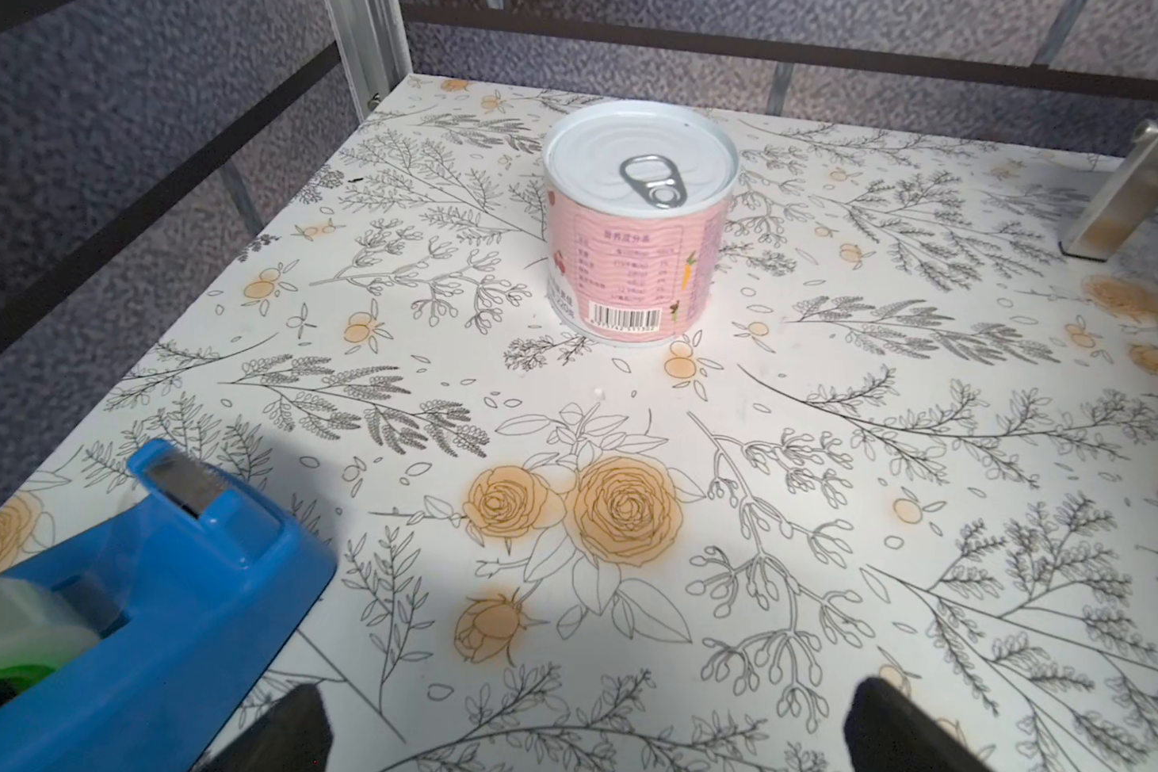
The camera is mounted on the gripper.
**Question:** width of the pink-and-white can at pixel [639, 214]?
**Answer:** A gripper closing on the pink-and-white can at pixel [639, 214] needs an opening of about 6.6 cm.

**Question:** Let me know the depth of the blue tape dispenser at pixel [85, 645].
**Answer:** Relative to the camera, the blue tape dispenser at pixel [85, 645] sits at a depth of 12.0 cm.

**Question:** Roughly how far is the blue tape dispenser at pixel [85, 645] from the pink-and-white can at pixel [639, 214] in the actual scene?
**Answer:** The blue tape dispenser at pixel [85, 645] and the pink-and-white can at pixel [639, 214] are 18.2 cm apart.

